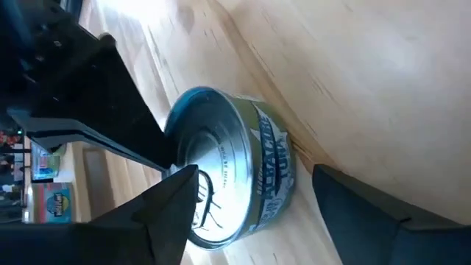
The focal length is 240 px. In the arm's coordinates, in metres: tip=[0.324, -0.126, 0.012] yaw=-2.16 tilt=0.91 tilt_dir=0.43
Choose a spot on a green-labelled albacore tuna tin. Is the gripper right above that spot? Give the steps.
Green-labelled albacore tuna tin: pixel (226, 129)
Where the gripper would land: (259, 176)
Error right in the picture ≈ -0.015 m
Error up in the picture ≈ 0.022 m
Picture right, in the arm's axes = (cos(yaw), sin(yaw)) = (cos(-2.16), sin(-2.16)) = (-0.556, -0.831)
Picture up, in the arm's axes = (-sin(yaw), cos(yaw)) = (0.831, -0.556)
Move = error right · picture right + error up · picture up = -0.015 · (-0.556, -0.831) + 0.022 · (0.831, -0.556) = (0.027, 0.000) m
Goal = tip + move = (0.324, -0.126) + (0.027, 0.000) = (0.351, -0.126) m
Length of the move = √(0.027² + 0.000²) = 0.027 m
Lined up (within 0.02 m)? 0.027 ≥ 0.02, so no
